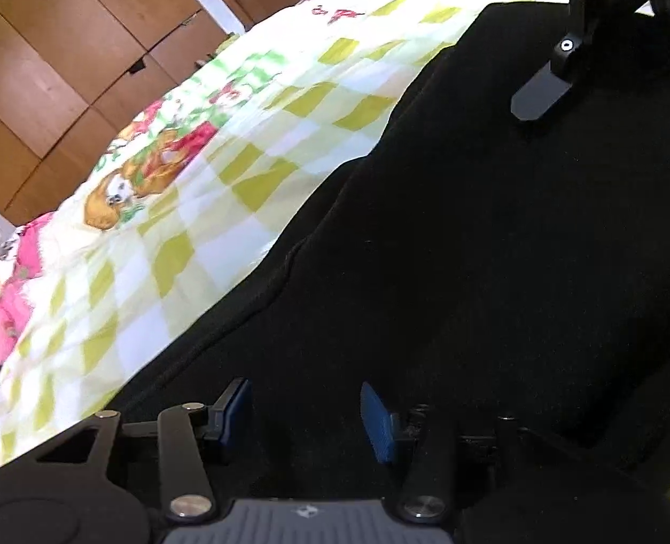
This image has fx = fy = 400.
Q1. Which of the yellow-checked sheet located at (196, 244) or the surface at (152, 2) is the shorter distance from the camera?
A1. The yellow-checked sheet located at (196, 244) is nearer.

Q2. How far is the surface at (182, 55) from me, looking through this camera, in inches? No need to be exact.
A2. I'd estimate 75 inches.

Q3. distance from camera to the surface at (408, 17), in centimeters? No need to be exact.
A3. Approximately 47 centimeters.

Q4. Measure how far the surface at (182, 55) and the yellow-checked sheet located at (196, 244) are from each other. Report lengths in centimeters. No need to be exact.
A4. It comes to 212 centimeters.

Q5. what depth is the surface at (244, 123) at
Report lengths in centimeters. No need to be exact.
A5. Depth: 52 centimeters.

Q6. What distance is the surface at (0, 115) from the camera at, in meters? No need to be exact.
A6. About 1.50 meters from the camera.

